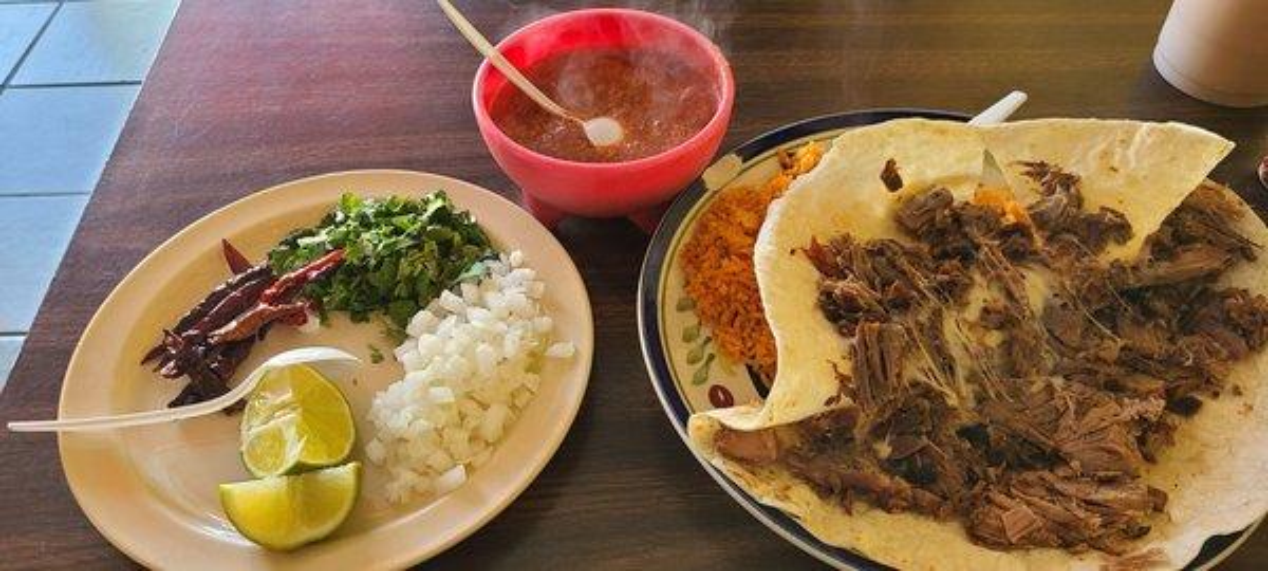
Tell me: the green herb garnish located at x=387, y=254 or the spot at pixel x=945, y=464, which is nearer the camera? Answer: The spot at pixel x=945, y=464.
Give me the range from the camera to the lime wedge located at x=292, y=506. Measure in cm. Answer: 49 cm.
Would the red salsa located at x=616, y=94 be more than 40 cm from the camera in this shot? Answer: Yes.
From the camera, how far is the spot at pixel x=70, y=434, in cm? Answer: 52 cm.
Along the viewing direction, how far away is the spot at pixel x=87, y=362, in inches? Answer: 22 in.
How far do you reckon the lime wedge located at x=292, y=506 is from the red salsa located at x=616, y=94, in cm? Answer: 25 cm.
